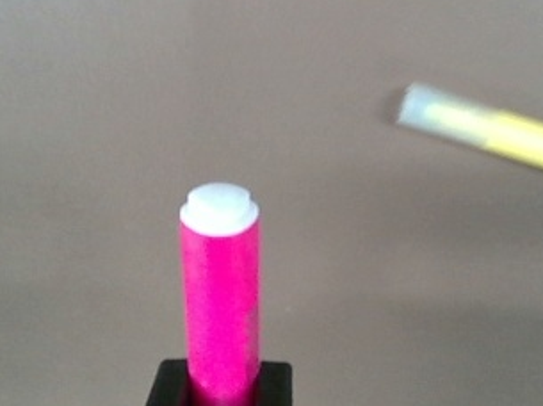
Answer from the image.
Ranking the magenta pen at (218,303) and the spot at (314,310) by depth, the farther comes out as the spot at (314,310).
The distance from the camera to the spot at (342,59) is 26.3 centimeters.
From where the picture was taken, the spot at (59,387) is about 30.1 centimeters away.
From where the picture was taken, the spot at (18,4) is about 26.5 centimeters away.
The range from the camera to the spot at (337,376) is 29.3 centimeters.
The estimated depth of the spot at (405,358) from the camera is 29.0 centimeters.
The camera is separated from the spot at (456,184) by 27.2 centimeters.
